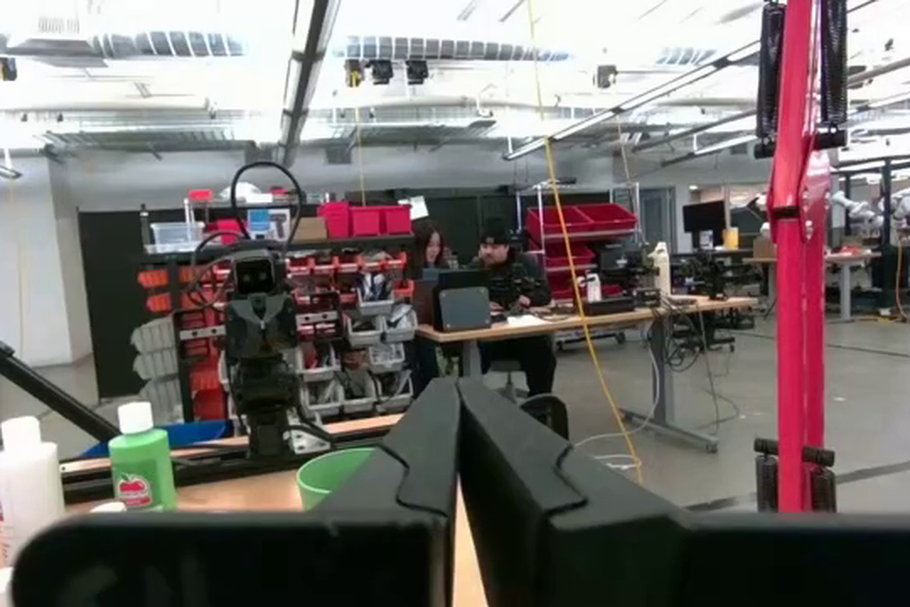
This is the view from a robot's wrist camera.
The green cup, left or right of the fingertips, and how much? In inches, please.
2.6in left

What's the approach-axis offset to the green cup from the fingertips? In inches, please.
about 10.6in

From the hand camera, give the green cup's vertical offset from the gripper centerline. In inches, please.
8.6in down

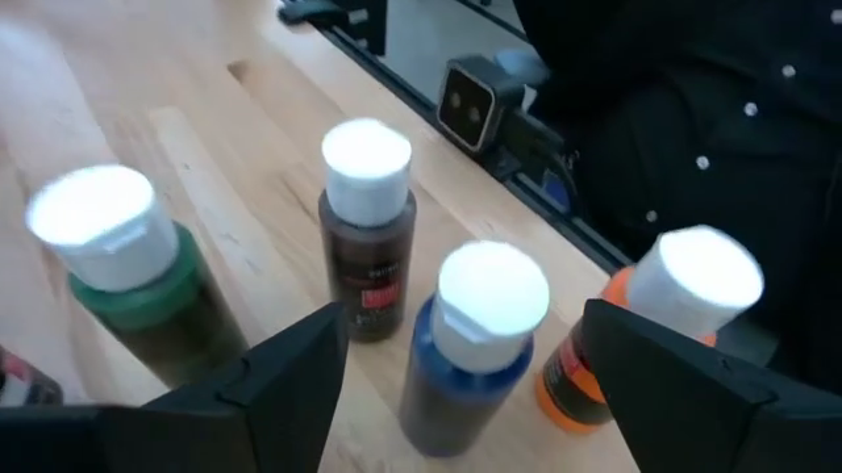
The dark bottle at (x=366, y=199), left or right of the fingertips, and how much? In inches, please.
1.1in left

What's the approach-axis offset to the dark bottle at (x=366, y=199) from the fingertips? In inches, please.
about 1.1in

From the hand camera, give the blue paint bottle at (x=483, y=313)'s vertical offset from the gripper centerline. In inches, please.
0.3in up

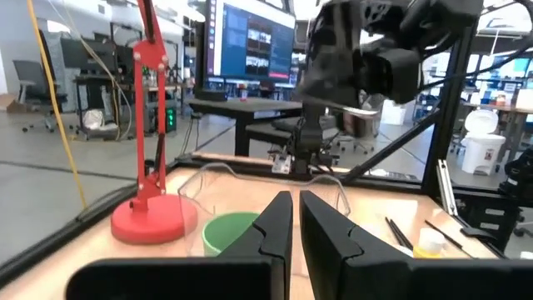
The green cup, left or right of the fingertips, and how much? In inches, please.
2.3in left

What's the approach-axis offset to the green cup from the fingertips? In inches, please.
about 6.2in

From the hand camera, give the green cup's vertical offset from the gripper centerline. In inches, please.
4.9in down

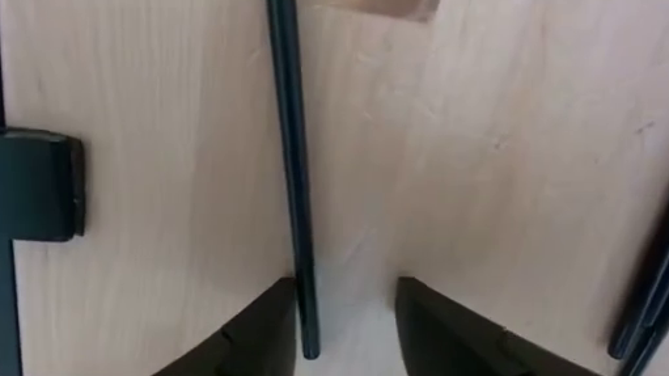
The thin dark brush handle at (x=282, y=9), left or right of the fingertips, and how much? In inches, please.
0.6in left

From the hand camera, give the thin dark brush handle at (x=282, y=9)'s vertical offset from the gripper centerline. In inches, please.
2.5in up

